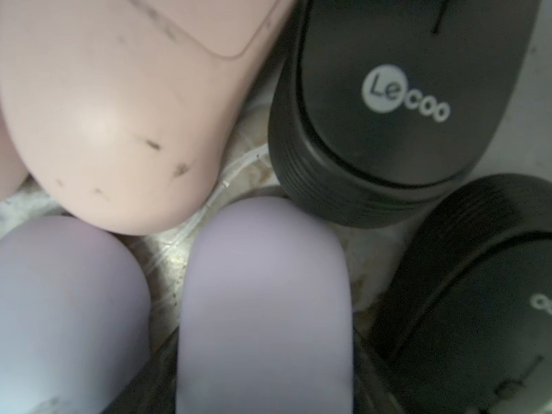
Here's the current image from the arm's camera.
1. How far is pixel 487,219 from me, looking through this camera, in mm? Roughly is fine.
69
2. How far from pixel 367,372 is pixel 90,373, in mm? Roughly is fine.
84
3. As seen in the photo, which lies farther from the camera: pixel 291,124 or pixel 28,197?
pixel 28,197
